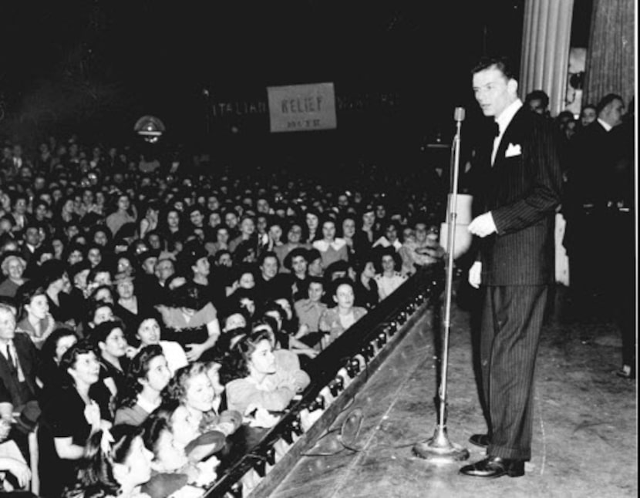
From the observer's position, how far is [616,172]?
4.76 meters

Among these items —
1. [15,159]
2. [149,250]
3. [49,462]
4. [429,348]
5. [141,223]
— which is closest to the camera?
[49,462]

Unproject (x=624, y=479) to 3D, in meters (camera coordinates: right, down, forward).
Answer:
(1.14, 0.86, 2.66)

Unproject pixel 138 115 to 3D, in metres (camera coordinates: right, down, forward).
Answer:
(-4.32, -3.18, 16.88)

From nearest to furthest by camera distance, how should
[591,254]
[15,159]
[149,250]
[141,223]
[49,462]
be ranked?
[49,462], [591,254], [149,250], [141,223], [15,159]

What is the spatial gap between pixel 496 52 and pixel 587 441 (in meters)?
12.7

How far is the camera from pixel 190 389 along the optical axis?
3.40 metres

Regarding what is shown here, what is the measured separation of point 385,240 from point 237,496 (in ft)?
20.5

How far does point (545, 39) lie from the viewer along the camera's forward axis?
7363mm

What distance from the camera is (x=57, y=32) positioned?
1484 centimetres

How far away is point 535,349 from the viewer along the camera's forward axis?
2.49 metres

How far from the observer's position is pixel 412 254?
832 cm

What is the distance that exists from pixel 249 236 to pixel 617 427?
19.0 feet

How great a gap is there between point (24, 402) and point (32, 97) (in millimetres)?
12718

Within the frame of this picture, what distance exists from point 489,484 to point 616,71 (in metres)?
5.47

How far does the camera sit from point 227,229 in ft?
27.7

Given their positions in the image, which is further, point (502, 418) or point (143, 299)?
point (143, 299)

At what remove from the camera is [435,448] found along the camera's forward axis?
111 inches

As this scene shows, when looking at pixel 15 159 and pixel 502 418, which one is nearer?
pixel 502 418

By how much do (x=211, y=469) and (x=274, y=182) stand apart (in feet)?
39.5

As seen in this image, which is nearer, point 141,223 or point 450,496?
point 450,496

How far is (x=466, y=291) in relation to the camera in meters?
5.77

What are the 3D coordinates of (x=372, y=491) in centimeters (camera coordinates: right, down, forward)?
(20, 90, 262)
